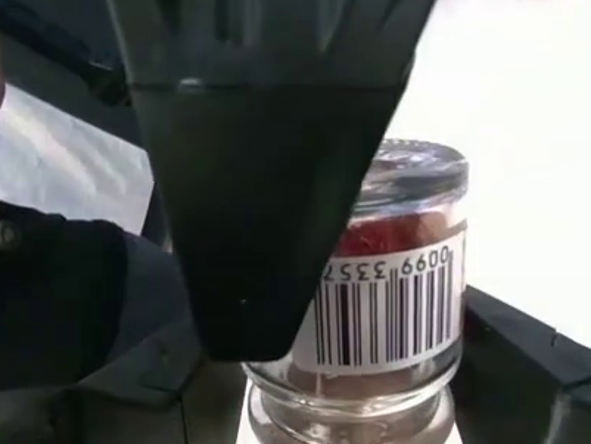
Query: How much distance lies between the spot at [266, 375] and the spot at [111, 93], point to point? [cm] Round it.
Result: 77 cm
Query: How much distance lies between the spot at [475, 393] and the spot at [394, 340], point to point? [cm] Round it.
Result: 2 cm
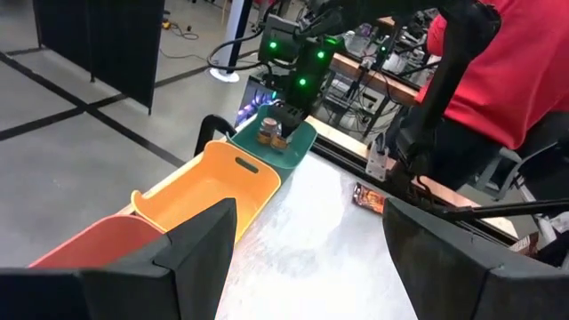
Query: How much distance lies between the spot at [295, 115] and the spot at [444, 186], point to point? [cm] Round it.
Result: 54 cm
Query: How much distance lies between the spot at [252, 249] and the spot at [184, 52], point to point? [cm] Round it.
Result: 313 cm
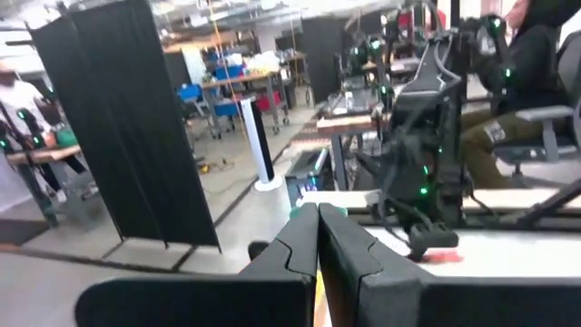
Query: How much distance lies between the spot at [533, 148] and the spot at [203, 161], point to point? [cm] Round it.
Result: 390 cm
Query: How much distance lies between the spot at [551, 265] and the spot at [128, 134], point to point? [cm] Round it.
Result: 222 cm
